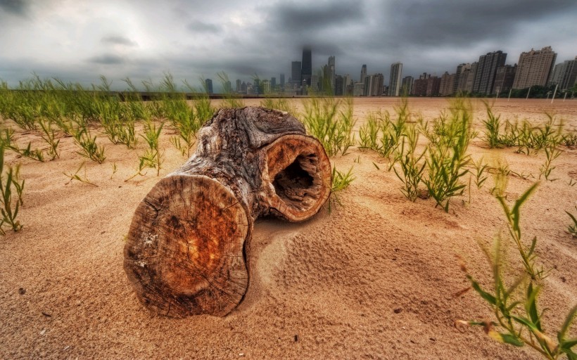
What depth would a depth sensor at the camera report for the weed at (448, 154)?
1: 191.1 centimetres
2: 129.6 centimetres
Answer: 2
Depth to the cut end of log at (188, 248), please.
1: 76.4 centimetres
2: 42.2 centimetres
3: 23.3 centimetres
Answer: 1
What distance separates the point at (264, 271) from the camera?
1: 189.1 centimetres
2: 46.8 centimetres
3: 380.0 centimetres
4: 94.1 centimetres
Answer: 4
distance the weed at (448, 154) and the cut end of log at (188, 248)
1: 107.7 centimetres
2: 39.6 centimetres
3: 65.3 centimetres
Answer: 1
Which is the far one, the log at (222, 209) or the point at (7, 272)?
1: the log at (222, 209)
2: the point at (7, 272)
Answer: 2
What distance separates the point at (201, 230) from the camera?
1: 39.0 centimetres
2: 20.0 centimetres
3: 76.2 centimetres
4: 148.8 centimetres
Answer: 3
